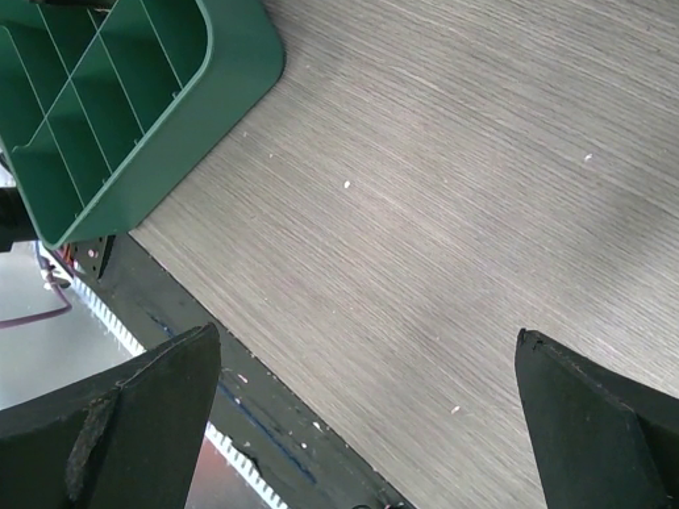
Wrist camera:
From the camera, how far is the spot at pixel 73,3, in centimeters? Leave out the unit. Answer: 42.4
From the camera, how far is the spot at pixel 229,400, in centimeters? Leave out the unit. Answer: 51.0
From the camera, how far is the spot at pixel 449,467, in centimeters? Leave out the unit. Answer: 37.5
